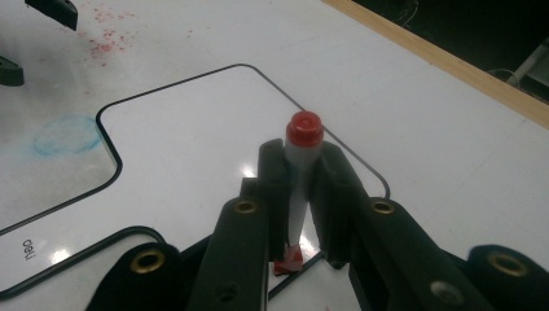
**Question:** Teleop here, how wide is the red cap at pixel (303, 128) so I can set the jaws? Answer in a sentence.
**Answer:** I'd say 11 millimeters.

